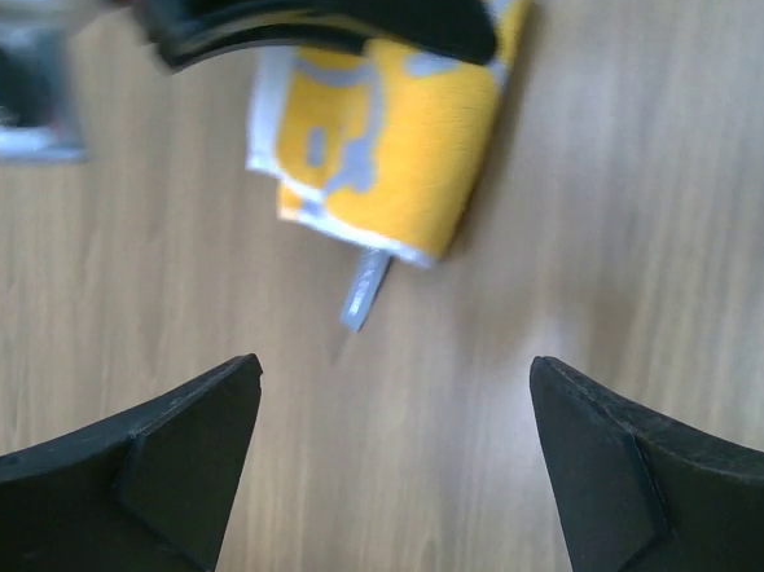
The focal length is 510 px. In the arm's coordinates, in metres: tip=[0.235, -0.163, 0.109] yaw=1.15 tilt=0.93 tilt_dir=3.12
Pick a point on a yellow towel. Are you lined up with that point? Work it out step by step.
Yellow towel: at (372, 140)
Where the gripper would land if lowered straight down: (498, 333)
Error right in the image: about -0.039 m
Error up in the image: about 0.083 m
Image right, in the arm's axes = (cos(yaw), sin(yaw)) = (cos(1.15), sin(1.15)) = (0.408, 0.913)
Image up, in the arm's axes = (-sin(yaw), cos(yaw)) = (-0.913, 0.408)
Move = error right * image right + error up * image up = -0.039 * (0.408, 0.913) + 0.083 * (-0.913, 0.408) = (-0.092, -0.002) m
Goal = tip + move = (0.235, -0.163) + (-0.092, -0.002) = (0.143, -0.165) m
Length of the move = sqrt((-0.092)^2 + (-0.002)^2) = 0.092 m
Lined up (within 0.02 m)? 0.092 >= 0.02, so no
